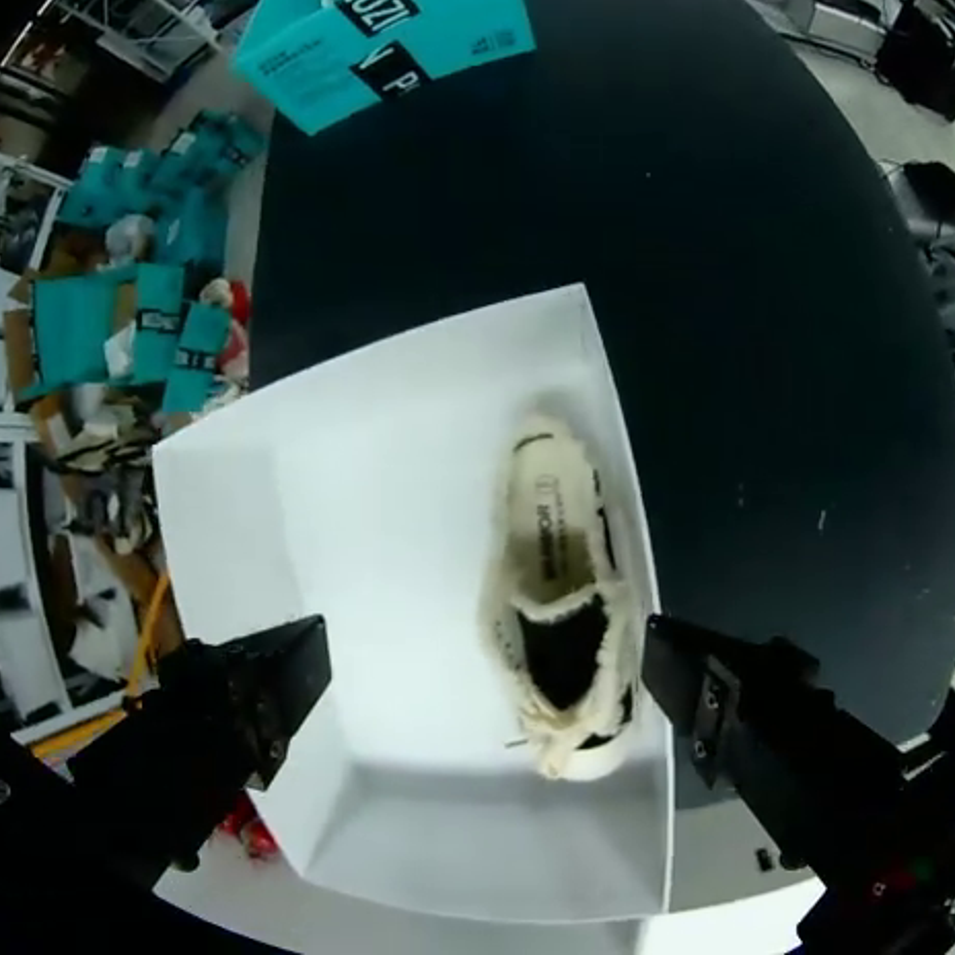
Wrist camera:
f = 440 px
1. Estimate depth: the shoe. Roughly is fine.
23 cm
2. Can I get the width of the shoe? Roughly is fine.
8 cm
